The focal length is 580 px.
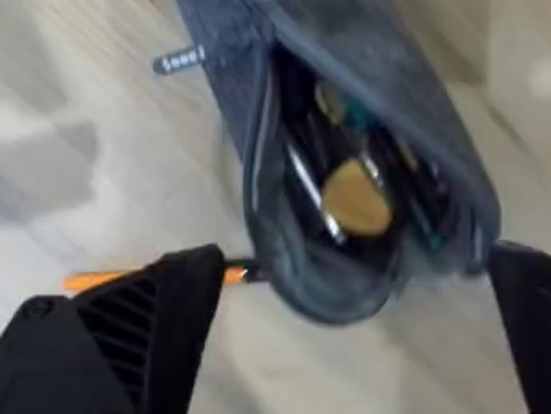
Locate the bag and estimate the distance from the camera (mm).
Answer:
(344, 179), 289 mm

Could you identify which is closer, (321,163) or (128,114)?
(321,163)

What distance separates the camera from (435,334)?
343mm

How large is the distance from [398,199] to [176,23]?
0.483 ft

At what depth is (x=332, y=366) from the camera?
36.4 cm

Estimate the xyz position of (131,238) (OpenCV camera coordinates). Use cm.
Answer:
(-8.4, 1.9, 36.1)

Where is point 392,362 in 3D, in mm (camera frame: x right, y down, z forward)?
(72, 96, 355)

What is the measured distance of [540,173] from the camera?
11.84 inches

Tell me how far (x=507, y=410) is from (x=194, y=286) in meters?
0.267

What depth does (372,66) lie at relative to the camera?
222 millimetres

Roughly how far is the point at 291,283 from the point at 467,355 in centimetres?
14.2

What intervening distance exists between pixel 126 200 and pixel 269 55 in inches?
6.46

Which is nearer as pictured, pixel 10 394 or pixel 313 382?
pixel 10 394

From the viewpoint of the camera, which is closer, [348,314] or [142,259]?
[348,314]

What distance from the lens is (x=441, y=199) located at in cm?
28.4

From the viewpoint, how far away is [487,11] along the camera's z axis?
0.282 metres

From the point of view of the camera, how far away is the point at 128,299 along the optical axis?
160 mm

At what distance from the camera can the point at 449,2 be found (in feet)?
0.934
